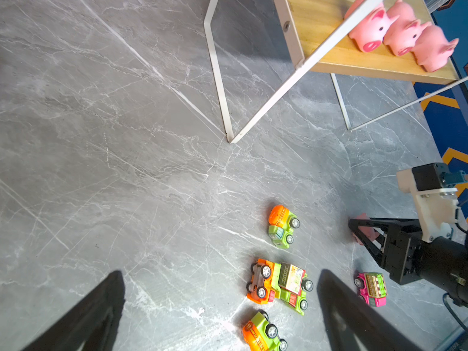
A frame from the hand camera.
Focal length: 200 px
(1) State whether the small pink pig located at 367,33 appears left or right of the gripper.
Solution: Right.
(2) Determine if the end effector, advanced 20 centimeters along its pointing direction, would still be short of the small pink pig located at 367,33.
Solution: No.
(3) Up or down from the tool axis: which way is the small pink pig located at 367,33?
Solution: Up.
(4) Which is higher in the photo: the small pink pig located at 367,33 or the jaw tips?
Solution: The small pink pig located at 367,33.
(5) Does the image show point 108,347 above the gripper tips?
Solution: No.
